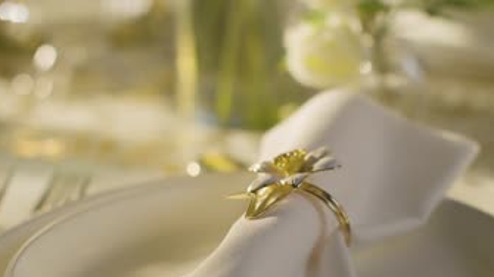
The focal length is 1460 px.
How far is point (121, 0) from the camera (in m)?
1.156
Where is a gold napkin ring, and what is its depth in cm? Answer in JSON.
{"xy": [292, 181], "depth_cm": 65.2}
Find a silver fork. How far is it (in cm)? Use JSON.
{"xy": [62, 190], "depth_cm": 83.8}
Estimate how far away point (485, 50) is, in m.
1.029
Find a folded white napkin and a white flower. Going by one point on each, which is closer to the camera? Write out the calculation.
Folded white napkin: at (289, 255), depth ≈ 63.1 cm
White flower: at (325, 52), depth ≈ 90.9 cm
Depths: 63.1 < 90.9
Closer to the camera: folded white napkin
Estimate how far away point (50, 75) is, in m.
1.180
